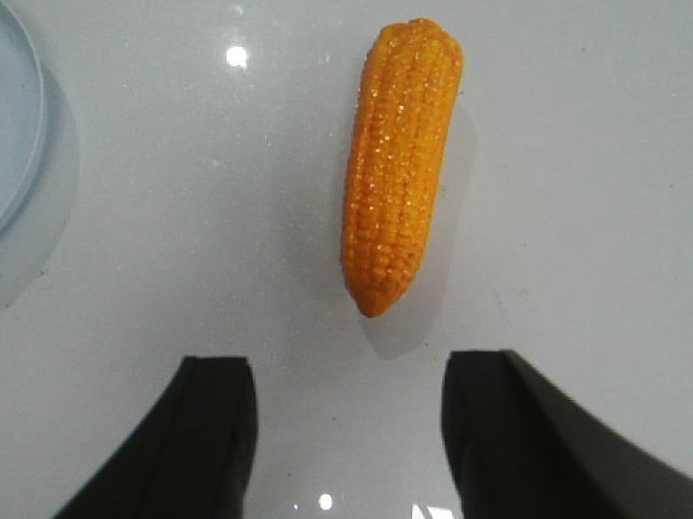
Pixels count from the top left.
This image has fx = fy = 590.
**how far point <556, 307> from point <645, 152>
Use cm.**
Approx. 9.1 cm.

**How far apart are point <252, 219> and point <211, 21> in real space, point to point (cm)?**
Approx. 11.5 cm.

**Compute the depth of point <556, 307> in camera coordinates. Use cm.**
Approx. 28.2 cm.

